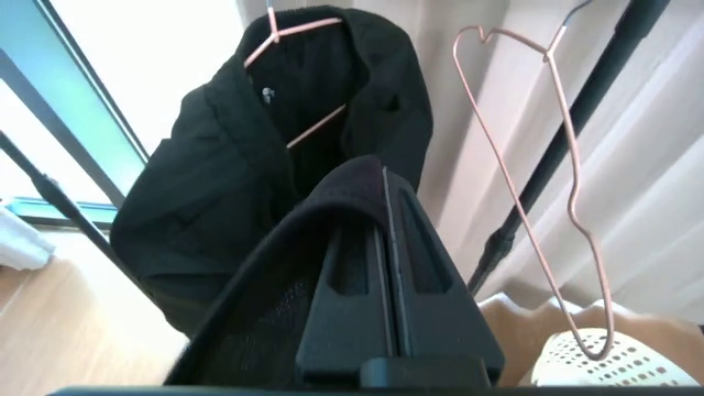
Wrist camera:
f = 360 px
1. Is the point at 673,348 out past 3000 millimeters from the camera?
nope
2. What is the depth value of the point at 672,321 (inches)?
~45.9 inches
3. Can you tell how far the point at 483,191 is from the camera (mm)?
~855 millimeters
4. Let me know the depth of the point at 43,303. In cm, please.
~118.1 centimeters
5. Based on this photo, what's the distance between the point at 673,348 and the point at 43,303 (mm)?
~2071 millimeters
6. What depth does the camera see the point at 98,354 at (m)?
~1.091 meters
